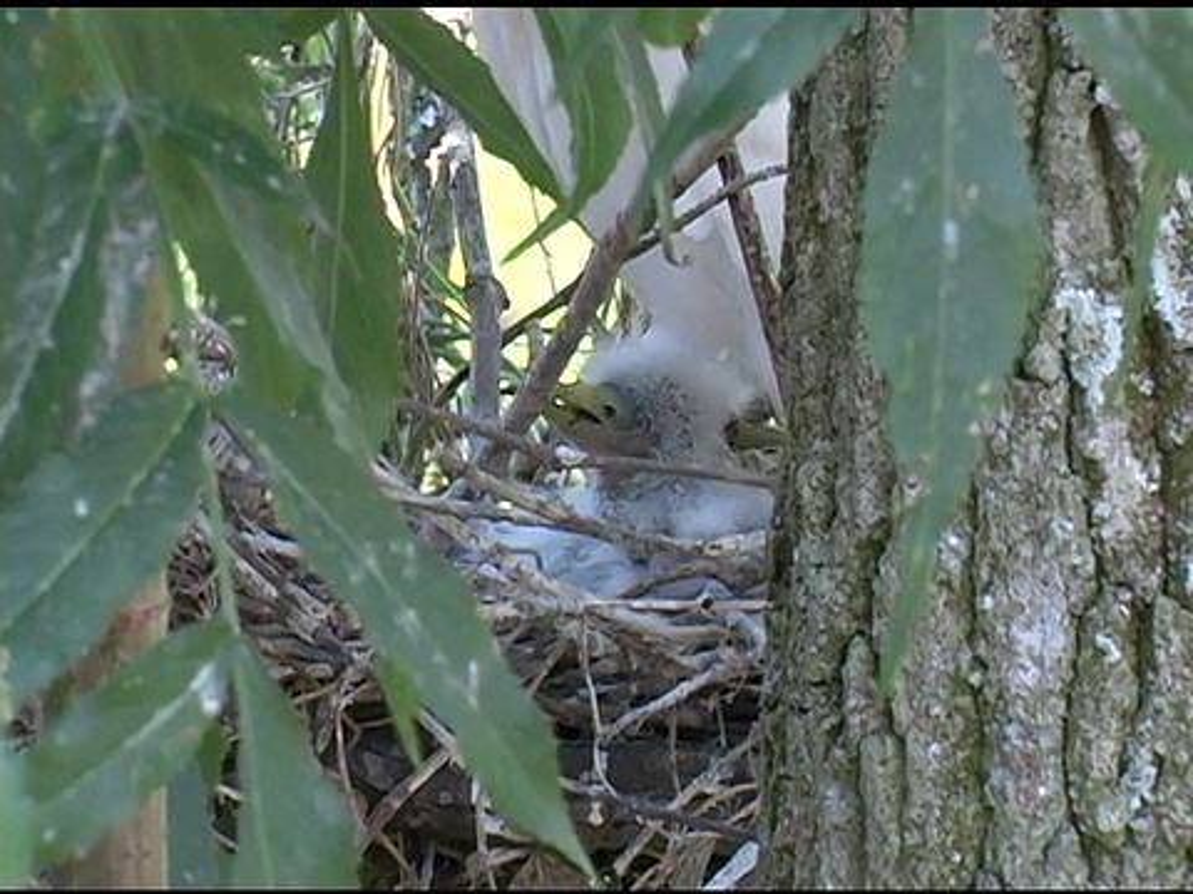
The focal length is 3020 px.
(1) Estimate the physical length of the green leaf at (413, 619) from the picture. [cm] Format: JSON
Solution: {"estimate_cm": 11.6}
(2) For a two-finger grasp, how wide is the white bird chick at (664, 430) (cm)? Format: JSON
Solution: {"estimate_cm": 7.5}
